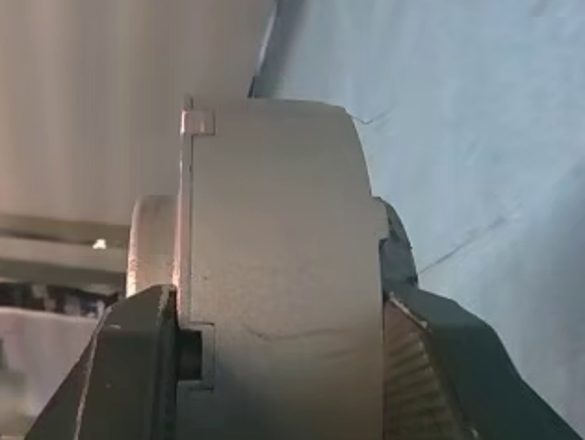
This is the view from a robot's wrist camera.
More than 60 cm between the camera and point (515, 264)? No
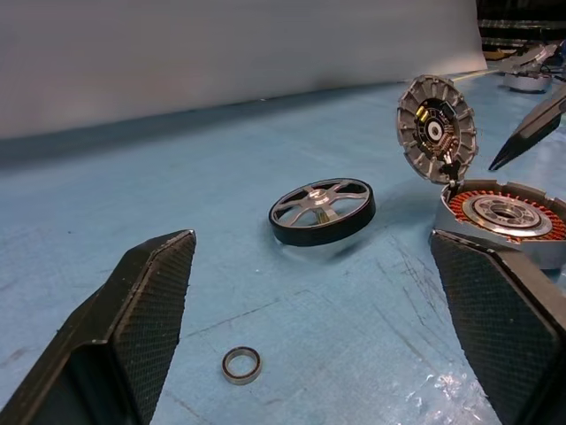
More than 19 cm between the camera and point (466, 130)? Yes
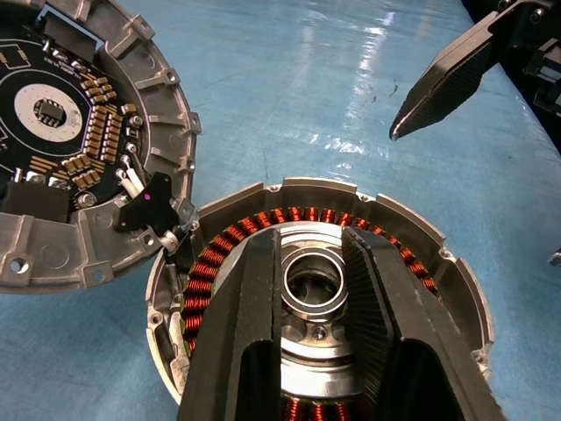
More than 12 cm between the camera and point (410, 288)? No
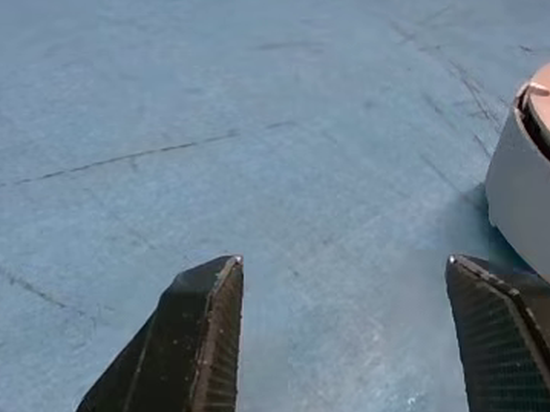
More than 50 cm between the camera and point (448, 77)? No
